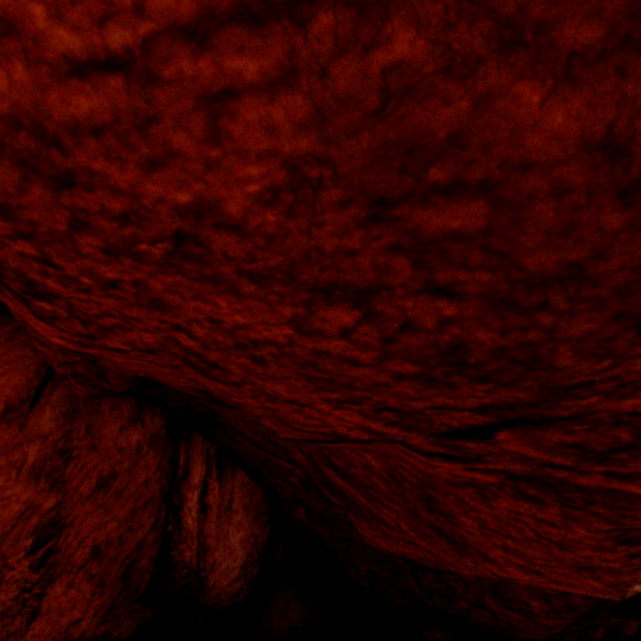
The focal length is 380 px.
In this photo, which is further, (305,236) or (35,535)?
(35,535)

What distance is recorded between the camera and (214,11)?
0.84m

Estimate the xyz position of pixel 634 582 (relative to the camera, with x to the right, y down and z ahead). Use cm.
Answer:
(214, 177, 277)

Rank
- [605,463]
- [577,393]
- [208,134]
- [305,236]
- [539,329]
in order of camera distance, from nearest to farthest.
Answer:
1. [208,134]
2. [305,236]
3. [539,329]
4. [577,393]
5. [605,463]

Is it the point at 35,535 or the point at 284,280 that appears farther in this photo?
the point at 35,535

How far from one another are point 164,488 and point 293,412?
5299mm

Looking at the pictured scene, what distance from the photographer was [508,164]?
102 cm

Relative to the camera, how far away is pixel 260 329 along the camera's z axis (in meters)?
1.53

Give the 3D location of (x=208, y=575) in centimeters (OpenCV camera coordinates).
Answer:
(-186, 417, 647)

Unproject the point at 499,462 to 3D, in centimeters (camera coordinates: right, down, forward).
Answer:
(97, 77, 215)

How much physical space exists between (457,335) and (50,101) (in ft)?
4.77

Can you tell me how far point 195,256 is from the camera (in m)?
1.35

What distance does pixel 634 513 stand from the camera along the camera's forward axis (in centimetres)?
216

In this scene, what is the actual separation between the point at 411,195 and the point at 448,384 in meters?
0.84

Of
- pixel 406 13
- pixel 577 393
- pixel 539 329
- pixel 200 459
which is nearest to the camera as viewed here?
pixel 406 13

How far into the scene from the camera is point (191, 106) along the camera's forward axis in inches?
38.3

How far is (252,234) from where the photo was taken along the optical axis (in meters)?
1.21

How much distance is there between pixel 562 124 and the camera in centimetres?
94

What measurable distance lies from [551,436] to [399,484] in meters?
1.58

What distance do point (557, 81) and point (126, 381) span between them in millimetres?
4660

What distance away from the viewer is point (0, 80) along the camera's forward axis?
3.27ft

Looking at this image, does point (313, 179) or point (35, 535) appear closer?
point (313, 179)

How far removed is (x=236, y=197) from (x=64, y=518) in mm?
6314
